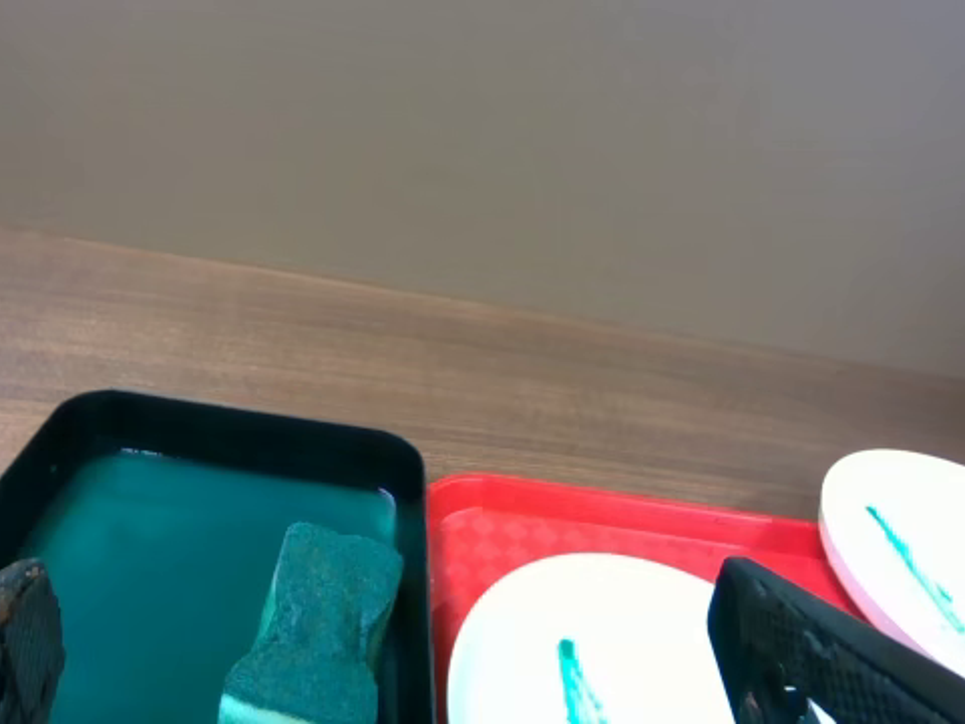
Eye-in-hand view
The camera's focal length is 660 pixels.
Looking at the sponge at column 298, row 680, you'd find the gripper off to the right in this shot.
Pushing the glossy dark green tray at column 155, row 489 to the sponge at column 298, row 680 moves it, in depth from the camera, closer
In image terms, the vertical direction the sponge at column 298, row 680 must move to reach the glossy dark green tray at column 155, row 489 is up.
